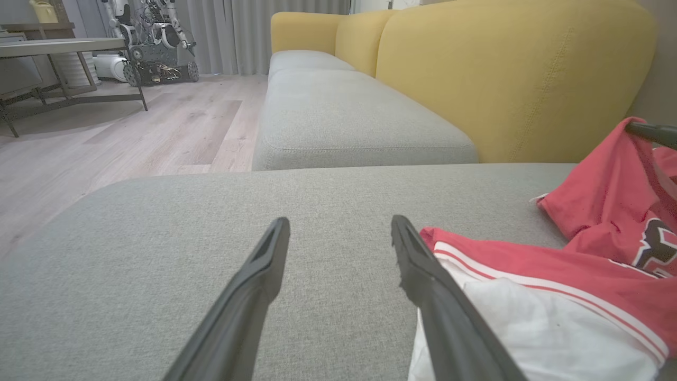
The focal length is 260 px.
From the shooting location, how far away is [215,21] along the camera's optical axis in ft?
9.611

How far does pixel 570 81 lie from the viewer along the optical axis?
52.0 centimetres

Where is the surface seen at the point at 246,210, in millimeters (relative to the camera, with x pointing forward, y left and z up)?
(291, 105, -10)

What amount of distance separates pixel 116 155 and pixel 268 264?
5.131 feet

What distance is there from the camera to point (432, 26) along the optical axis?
0.918 m

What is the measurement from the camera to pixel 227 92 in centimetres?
237.3

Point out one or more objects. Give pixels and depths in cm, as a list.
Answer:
- garment [555, 264]: 19.1 cm
- yellow backrest [502, 79]: 62.3 cm
- table [58, 47]: 123.8 cm

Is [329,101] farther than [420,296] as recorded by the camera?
Yes

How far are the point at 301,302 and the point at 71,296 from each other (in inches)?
7.32

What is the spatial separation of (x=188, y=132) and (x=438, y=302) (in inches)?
68.98

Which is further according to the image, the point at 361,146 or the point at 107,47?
the point at 107,47

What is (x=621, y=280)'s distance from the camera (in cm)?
17.1

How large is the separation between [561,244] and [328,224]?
0.241 m

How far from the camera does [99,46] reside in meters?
1.433

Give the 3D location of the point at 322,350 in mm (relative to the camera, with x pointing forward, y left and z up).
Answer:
(168, 11, -97)

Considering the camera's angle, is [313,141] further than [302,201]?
Yes

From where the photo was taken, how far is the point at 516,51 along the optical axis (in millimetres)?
582

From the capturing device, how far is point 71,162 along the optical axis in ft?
3.702
